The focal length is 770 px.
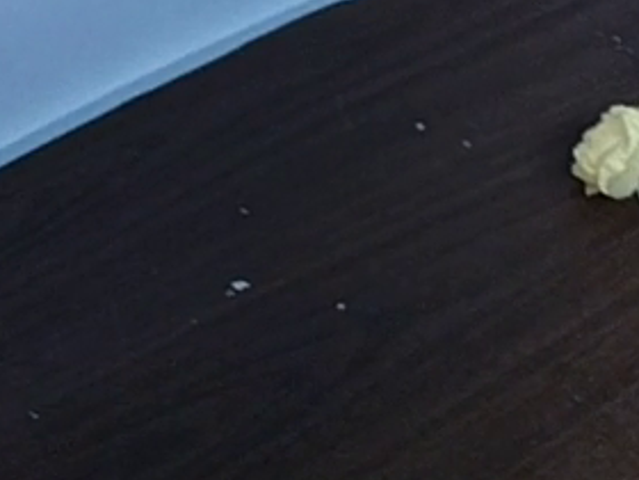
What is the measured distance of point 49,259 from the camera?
0.431 meters

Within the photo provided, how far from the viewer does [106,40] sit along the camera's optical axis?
1.616 ft

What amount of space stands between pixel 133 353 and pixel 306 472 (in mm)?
112

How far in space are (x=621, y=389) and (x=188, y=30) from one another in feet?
1.200

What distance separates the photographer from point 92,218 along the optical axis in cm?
44.3

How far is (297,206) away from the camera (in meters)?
0.419

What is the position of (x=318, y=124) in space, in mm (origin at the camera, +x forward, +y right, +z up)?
(452, -1, 68)

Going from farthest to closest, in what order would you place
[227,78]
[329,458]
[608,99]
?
[227,78] → [608,99] → [329,458]

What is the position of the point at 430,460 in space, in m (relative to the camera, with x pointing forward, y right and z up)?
(0.323, 0.046, -0.096)

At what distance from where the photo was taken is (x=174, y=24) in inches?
19.98

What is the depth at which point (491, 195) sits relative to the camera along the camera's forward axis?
400 mm

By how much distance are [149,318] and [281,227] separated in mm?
86

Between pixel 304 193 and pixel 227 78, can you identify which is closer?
pixel 304 193

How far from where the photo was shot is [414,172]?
0.418 meters

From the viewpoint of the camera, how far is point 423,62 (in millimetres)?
467

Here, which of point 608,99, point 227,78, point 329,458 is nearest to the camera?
point 329,458

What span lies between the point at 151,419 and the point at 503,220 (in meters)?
0.203

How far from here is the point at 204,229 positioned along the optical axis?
42.2cm

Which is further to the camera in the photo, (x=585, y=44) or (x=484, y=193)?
(x=585, y=44)

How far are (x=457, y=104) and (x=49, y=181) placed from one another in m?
0.259

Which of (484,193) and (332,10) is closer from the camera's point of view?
(484,193)

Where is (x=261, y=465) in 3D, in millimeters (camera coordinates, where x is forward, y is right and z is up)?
(337, -27, -101)

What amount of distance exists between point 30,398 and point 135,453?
0.233 feet
